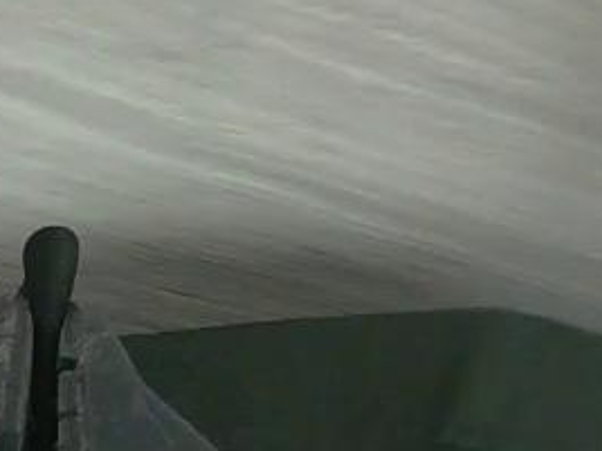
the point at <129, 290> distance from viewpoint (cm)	24.3
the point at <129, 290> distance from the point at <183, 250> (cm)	1.8
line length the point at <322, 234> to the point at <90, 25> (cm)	8.7
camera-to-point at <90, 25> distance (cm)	22.9
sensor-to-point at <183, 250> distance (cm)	25.1
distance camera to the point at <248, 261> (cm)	26.2
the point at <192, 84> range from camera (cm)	24.6
